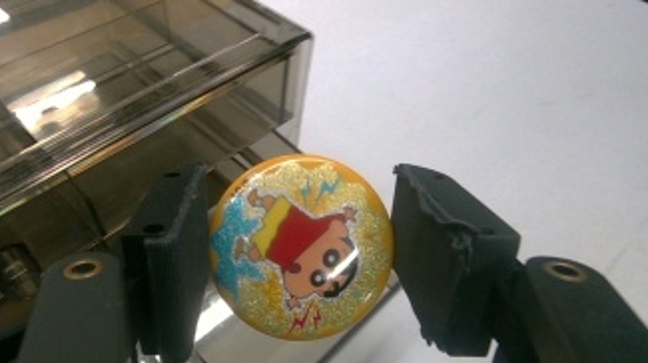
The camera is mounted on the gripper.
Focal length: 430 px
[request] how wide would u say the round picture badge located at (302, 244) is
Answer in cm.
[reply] 4.1 centimeters
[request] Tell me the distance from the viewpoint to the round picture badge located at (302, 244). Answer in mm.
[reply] 94 millimeters
